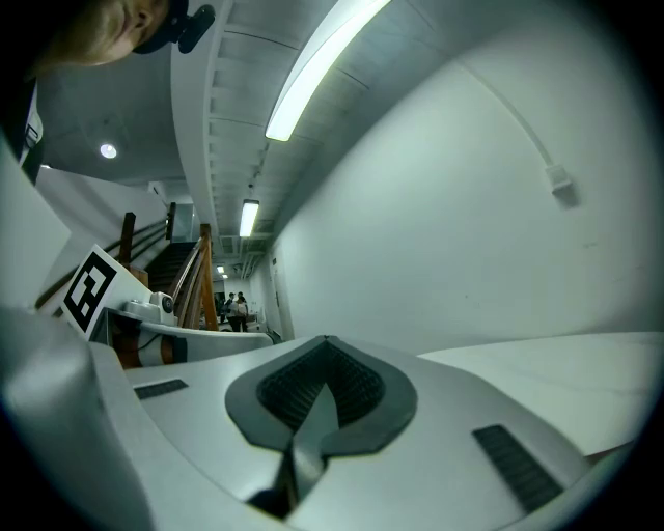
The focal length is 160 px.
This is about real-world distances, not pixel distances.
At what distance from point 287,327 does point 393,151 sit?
3162 mm

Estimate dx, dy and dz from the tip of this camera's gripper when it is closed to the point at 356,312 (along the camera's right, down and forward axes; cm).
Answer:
(21.5, 34.2, 110.2)

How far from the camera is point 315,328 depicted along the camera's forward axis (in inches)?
73.70

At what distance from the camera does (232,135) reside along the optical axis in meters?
1.06

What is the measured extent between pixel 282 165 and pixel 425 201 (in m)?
1.61

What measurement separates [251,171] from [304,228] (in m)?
0.95

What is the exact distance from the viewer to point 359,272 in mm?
1142

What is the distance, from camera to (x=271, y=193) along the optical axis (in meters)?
2.10

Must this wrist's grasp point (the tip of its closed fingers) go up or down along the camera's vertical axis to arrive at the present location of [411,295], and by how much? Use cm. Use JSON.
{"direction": "down", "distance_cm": 12.3}

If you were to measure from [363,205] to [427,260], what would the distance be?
0.57 m

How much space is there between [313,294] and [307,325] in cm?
58.6

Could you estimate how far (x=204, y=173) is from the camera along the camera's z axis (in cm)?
116.9

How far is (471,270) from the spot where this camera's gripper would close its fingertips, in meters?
0.74

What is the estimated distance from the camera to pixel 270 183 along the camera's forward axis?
187.3 cm

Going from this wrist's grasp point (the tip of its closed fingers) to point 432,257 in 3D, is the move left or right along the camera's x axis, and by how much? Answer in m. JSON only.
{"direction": "right", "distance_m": 0.503}

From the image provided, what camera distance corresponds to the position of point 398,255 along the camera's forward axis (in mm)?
849

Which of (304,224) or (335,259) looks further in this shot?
(304,224)

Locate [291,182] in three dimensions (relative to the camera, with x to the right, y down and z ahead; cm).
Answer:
(-52.9, -109.7, 194.7)

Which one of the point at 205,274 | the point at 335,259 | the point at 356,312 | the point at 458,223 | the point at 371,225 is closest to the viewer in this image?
the point at 458,223

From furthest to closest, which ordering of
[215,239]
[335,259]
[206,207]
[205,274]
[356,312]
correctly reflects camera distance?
[215,239], [205,274], [206,207], [335,259], [356,312]

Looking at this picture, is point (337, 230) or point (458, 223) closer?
point (458, 223)

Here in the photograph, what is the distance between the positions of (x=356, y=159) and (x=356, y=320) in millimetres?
1258

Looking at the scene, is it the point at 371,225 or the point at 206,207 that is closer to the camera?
the point at 371,225

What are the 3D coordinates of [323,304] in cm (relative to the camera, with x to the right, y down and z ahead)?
(-7.6, 44.4, 165.2)

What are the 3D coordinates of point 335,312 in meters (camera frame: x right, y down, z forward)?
(0.052, 0.476, 1.462)

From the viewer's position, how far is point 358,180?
1.05m

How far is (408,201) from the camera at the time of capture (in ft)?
2.49
